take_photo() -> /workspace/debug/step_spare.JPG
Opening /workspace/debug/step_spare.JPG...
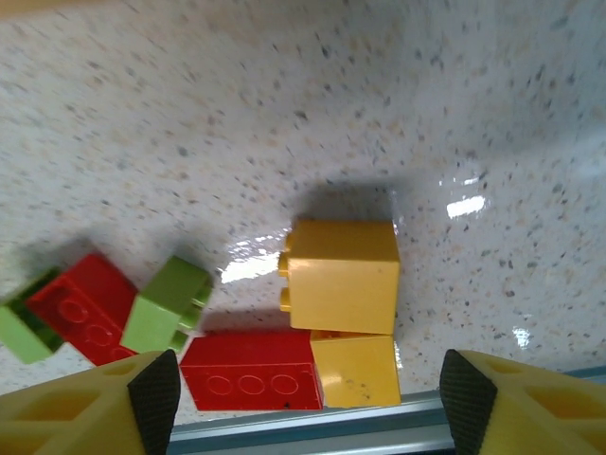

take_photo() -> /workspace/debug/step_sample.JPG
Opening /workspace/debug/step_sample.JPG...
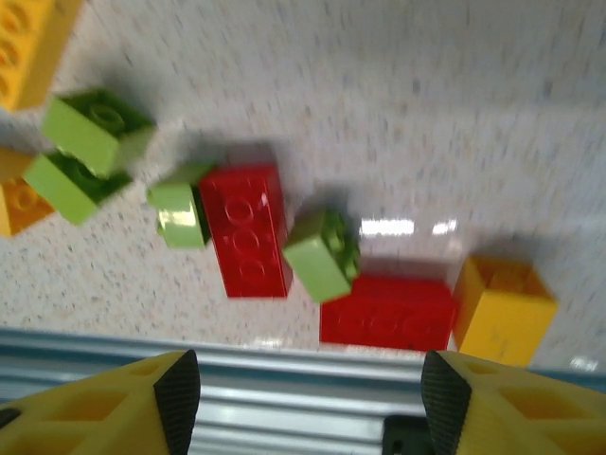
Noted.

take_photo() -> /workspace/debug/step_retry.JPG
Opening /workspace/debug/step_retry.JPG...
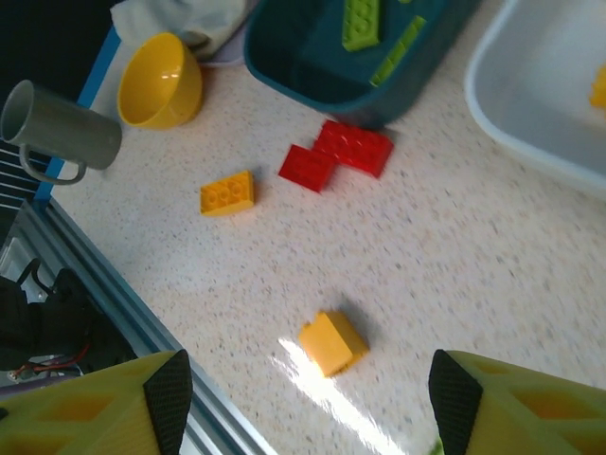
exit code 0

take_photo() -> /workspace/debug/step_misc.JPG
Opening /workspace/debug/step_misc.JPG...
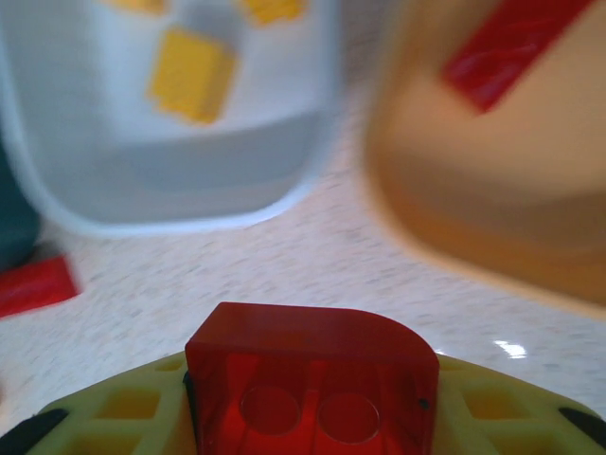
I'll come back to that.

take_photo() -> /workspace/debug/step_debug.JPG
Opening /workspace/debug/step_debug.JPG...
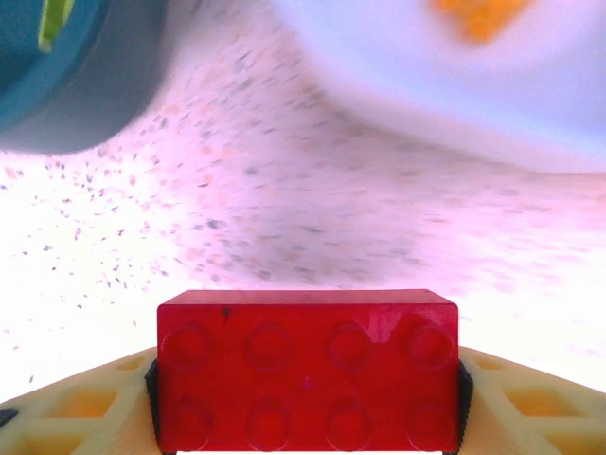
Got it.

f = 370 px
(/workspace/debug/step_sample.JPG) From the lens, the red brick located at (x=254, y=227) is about 17.0 cm away.
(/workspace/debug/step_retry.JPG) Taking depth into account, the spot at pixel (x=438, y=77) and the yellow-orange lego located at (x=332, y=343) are 22.7 cm apart.
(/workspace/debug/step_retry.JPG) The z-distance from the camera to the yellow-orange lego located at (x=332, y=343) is 27.0 cm.
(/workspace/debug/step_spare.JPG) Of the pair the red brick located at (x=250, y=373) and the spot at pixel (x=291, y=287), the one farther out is the red brick located at (x=250, y=373).
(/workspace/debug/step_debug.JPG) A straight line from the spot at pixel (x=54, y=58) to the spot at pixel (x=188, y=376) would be 7.6 cm long.
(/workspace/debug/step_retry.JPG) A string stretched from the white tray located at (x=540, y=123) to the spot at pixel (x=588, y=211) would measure 6.7 cm.
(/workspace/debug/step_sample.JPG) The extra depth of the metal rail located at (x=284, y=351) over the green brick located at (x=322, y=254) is 7.6 cm.
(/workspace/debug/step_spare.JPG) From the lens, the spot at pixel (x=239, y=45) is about 12.8 cm away.
